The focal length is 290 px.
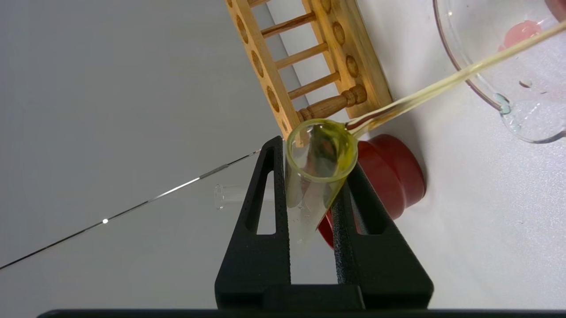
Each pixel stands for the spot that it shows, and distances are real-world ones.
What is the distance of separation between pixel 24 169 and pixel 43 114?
79 millimetres

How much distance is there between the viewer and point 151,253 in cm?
42.1

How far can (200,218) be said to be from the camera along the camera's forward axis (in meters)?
0.429

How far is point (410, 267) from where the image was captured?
2.79 inches

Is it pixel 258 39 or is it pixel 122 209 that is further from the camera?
pixel 122 209

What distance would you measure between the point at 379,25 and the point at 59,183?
442 mm

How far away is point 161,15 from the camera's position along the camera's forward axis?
39.8 centimetres

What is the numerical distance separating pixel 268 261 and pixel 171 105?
1.255 ft

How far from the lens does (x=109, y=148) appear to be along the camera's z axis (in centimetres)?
40.0

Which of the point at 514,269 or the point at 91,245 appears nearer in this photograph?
the point at 514,269

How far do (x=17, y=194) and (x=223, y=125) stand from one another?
0.290 m

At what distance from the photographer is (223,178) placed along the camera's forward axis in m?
0.430

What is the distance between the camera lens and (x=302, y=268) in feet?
1.518

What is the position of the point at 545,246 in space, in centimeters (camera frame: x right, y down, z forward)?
(14.9, 5.1, 15.9)

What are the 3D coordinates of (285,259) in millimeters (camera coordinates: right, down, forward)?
(1, 27, 76)

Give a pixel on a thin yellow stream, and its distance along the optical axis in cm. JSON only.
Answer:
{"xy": [442, 82], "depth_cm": 17.1}

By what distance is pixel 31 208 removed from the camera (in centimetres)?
38.6

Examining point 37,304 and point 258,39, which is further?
point 37,304
